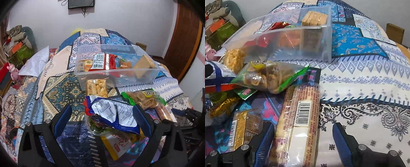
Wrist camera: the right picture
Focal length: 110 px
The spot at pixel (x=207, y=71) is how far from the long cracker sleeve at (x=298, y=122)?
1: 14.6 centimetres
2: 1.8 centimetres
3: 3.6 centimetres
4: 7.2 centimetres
1: 14.6 centimetres
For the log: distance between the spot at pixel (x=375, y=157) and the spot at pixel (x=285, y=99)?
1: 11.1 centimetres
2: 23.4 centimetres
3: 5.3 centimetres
1: 11.1 centimetres
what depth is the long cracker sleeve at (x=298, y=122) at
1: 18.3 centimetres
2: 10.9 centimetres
2: 10.9 centimetres
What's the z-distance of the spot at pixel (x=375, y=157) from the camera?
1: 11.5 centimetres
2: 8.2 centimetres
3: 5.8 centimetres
3: 5.8 centimetres
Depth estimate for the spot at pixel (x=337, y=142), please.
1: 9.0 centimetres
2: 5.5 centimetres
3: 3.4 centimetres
1: 9.0 centimetres
